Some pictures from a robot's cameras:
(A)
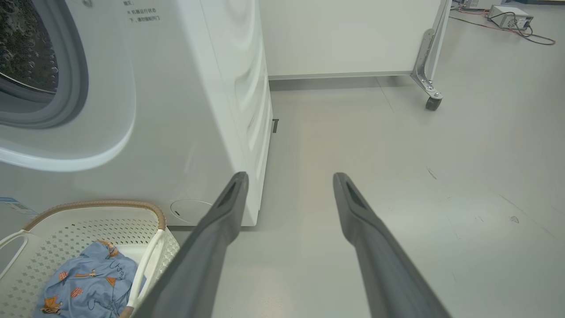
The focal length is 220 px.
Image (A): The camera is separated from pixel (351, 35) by 0.71 meters.
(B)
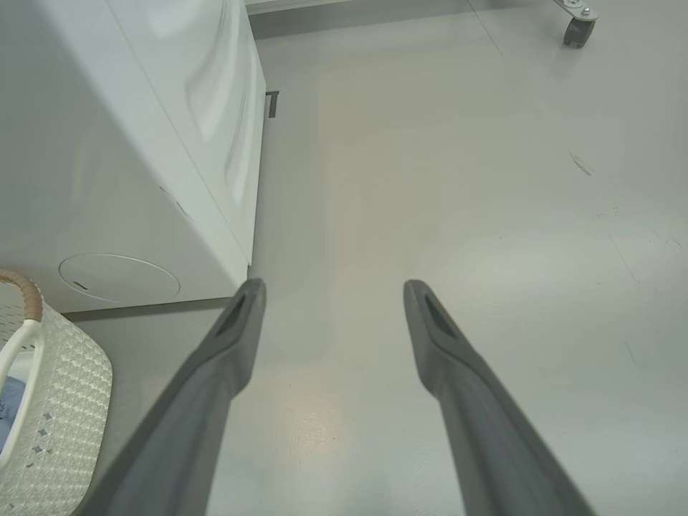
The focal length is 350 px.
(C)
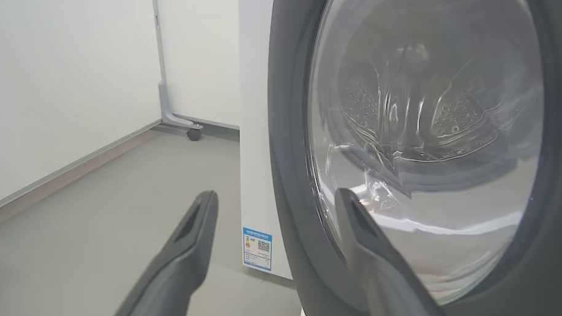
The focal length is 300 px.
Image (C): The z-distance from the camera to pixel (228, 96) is 1.01 meters.
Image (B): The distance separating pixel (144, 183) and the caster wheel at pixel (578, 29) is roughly 0.73 meters.
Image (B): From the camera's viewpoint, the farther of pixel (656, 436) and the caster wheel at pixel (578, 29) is the caster wheel at pixel (578, 29).
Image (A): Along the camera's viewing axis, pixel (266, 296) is 0.37 meters out.
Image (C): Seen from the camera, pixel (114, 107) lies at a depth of 0.90 meters.
